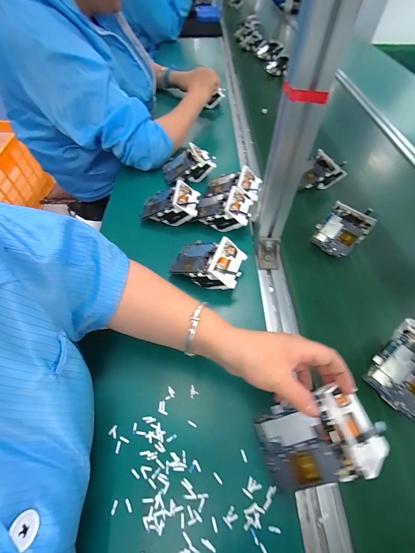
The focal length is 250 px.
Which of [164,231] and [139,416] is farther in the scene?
[164,231]

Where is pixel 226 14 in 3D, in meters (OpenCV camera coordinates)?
(0.151, -2.132, 1.916)

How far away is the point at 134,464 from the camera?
299 millimetres

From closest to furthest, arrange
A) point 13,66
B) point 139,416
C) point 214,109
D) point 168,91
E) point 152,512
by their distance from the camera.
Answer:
point 152,512
point 139,416
point 13,66
point 214,109
point 168,91

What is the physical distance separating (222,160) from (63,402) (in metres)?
0.70

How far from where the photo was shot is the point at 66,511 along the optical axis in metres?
0.20

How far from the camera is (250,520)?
27.2 cm

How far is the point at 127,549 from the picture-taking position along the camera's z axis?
0.865 feet

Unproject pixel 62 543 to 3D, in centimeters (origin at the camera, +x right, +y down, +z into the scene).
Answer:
(-10.5, 19.3, 19.5)

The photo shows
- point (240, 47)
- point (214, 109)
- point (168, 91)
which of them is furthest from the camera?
point (240, 47)

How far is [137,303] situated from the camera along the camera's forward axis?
0.29 meters

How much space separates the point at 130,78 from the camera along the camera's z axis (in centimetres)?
61.7

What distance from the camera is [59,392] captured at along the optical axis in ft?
0.69

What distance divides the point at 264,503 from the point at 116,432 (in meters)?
0.18

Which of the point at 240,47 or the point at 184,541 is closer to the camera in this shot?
the point at 184,541

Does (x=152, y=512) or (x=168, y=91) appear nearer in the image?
(x=152, y=512)

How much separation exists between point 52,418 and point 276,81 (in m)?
1.27

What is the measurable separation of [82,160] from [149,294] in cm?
61.0

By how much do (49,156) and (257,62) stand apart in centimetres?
102.7

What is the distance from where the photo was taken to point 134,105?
53.3 centimetres

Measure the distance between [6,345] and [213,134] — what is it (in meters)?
0.76

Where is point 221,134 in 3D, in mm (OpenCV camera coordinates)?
(41, -433, 733)

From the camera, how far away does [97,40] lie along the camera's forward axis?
53.9 cm
